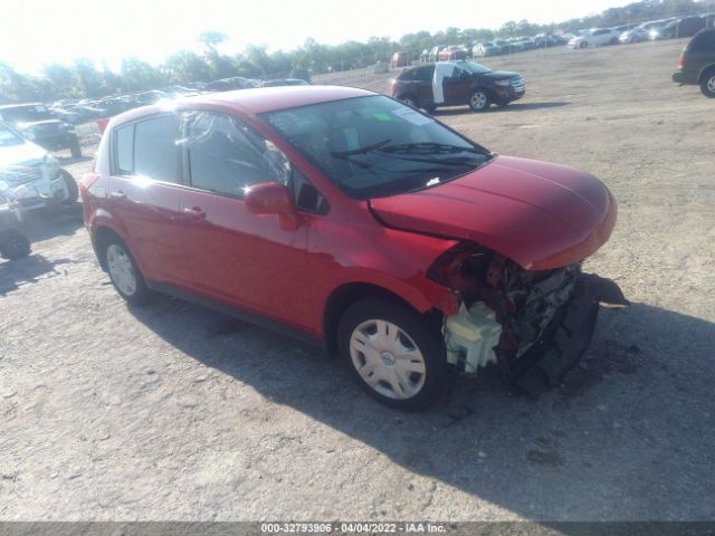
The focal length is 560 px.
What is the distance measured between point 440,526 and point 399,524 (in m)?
0.20

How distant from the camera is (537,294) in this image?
336 centimetres

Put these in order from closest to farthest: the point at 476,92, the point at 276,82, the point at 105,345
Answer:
the point at 105,345 < the point at 476,92 < the point at 276,82

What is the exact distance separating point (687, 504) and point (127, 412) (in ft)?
10.9

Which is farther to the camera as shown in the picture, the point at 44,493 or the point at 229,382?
the point at 229,382

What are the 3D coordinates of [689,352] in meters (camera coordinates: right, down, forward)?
(2.19, 0.56, 3.71)

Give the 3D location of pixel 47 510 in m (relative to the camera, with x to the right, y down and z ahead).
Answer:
(-1.68, 1.31, 3.05)

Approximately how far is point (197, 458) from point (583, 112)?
46.3 feet

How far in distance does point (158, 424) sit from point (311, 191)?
181 cm

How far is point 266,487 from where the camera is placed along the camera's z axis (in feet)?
9.93

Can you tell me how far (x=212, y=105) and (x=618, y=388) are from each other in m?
3.36

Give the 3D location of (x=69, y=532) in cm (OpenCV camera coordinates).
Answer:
(-147, 135, 288)

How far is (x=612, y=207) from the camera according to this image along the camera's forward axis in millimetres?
3621

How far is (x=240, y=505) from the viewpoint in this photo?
2.92 metres

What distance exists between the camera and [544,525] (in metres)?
2.59

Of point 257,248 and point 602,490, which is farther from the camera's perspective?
point 257,248

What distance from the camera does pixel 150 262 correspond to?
4.89 metres

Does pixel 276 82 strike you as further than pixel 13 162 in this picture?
Yes

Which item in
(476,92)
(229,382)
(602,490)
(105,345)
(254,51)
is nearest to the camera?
(602,490)

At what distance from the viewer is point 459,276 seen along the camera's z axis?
3.17m

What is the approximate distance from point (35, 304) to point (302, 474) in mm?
4228

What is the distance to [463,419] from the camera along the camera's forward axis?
336 cm

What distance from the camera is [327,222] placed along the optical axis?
3385mm
